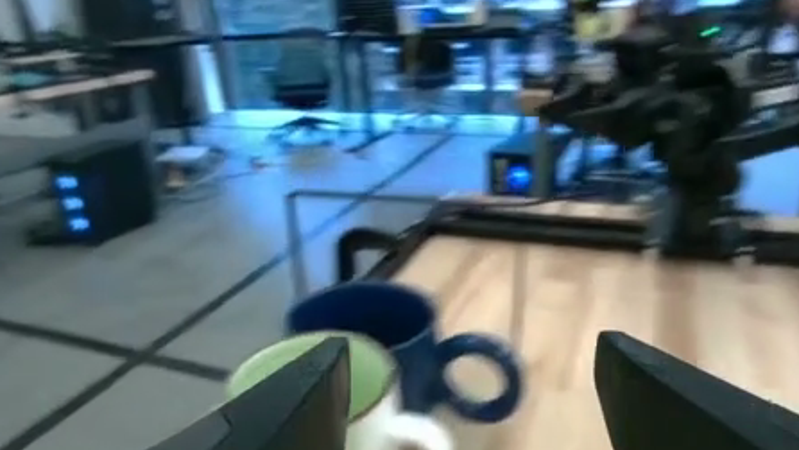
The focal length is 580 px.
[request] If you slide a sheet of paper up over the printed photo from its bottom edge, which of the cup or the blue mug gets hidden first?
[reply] the cup
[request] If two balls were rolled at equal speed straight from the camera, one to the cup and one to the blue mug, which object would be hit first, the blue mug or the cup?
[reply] the cup
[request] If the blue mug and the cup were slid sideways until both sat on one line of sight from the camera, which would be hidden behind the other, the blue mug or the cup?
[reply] the blue mug
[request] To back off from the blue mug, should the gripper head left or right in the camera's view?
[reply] right
